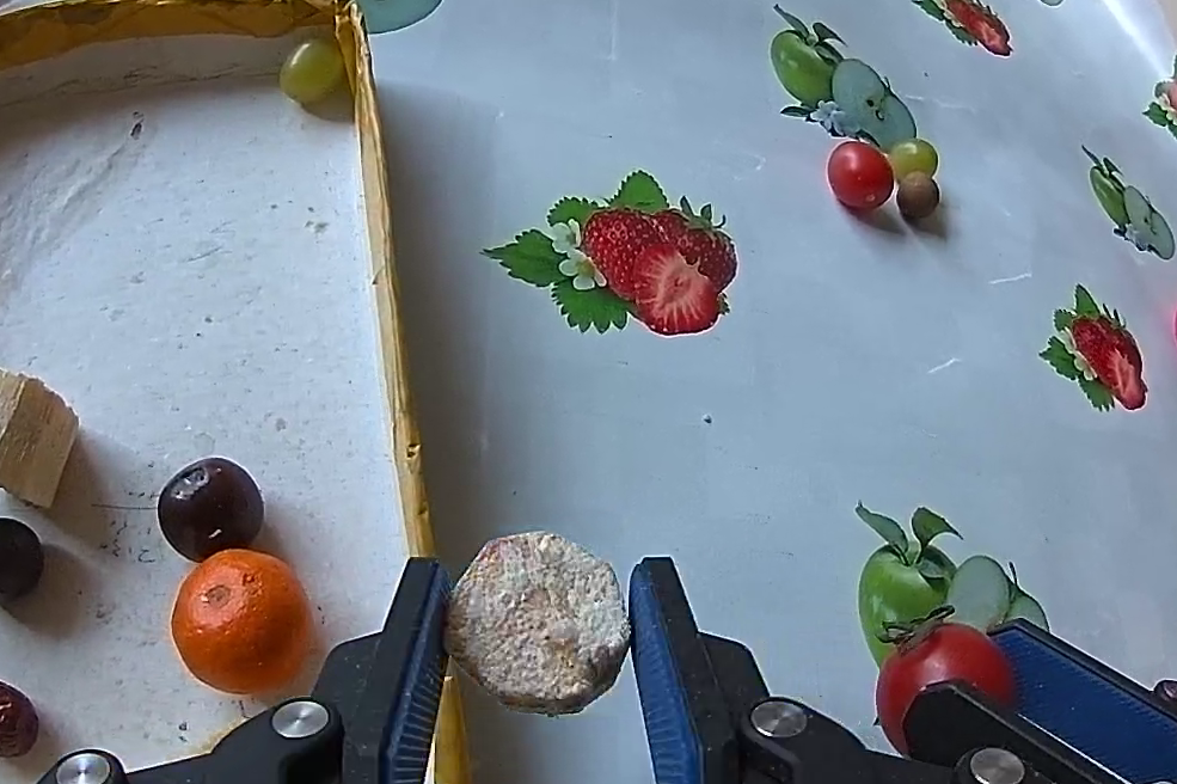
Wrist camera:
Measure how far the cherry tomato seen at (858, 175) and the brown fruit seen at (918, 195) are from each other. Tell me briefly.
Best guess: 38 mm.
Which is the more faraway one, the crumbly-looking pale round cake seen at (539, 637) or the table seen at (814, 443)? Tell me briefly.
It would be the table.
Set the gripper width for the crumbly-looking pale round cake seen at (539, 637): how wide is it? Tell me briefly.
30 mm wide.
